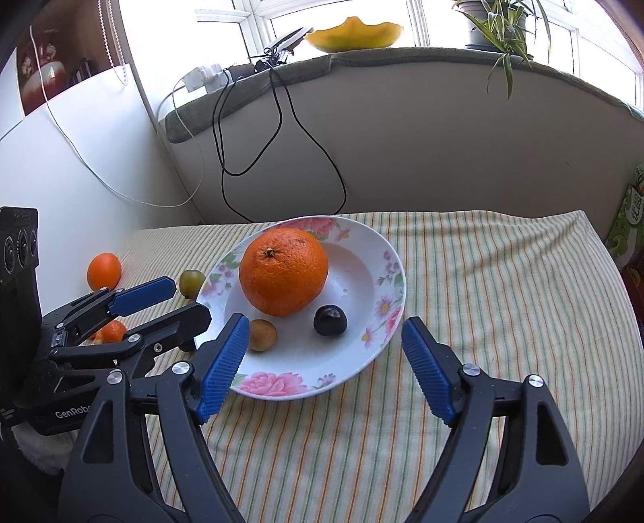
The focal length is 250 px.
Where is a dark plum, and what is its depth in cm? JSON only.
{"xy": [329, 319], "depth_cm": 17.1}
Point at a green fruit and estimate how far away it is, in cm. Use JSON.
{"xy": [192, 281], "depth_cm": 23.8}
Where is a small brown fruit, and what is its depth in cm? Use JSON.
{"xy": [263, 334], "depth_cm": 17.4}
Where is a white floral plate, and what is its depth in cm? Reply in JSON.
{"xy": [386, 281], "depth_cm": 18.3}
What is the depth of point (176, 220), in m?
0.569
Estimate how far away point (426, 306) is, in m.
0.185
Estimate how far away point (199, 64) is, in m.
0.525
